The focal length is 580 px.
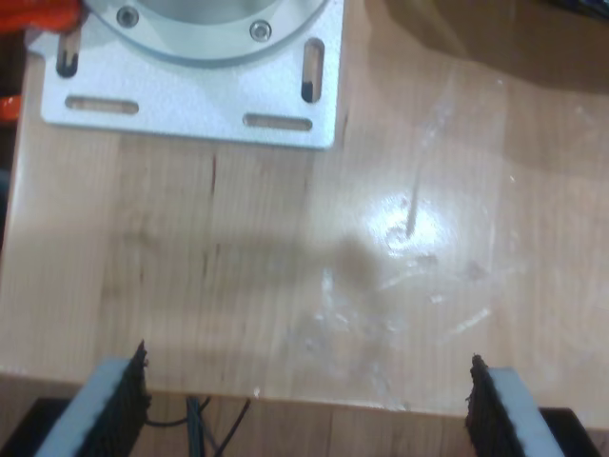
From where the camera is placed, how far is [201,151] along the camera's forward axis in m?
0.26

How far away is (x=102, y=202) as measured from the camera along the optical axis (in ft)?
0.85

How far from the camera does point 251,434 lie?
2.494 ft

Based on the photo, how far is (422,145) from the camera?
0.27 metres

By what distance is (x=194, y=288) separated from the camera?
0.26 m

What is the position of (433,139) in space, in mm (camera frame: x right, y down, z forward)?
(57, -41, 274)

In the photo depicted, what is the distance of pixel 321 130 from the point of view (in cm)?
26.4

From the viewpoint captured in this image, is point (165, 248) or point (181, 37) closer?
point (181, 37)

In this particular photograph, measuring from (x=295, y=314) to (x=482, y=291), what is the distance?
8.9cm

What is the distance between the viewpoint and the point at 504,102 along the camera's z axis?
277 mm

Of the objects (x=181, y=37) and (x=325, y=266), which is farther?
(x=325, y=266)

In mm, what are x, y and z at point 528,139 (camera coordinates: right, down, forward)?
(103, -41, 277)

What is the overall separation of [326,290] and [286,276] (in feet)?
0.07

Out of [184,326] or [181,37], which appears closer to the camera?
[181,37]

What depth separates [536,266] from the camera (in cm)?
27.7

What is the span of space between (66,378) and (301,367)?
10.3 cm

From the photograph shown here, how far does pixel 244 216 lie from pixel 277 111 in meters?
0.05

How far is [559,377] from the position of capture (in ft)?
0.91

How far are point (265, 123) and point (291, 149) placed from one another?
0.02 meters

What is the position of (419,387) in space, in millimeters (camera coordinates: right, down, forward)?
(50, 75, 271)

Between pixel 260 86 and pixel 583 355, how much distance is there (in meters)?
0.20
